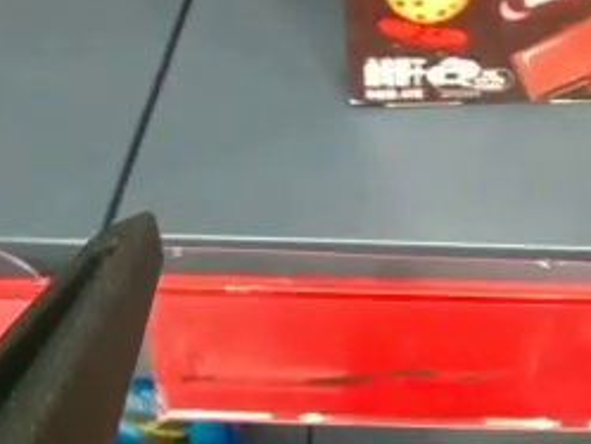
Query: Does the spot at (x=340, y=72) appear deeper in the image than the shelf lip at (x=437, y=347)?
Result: yes
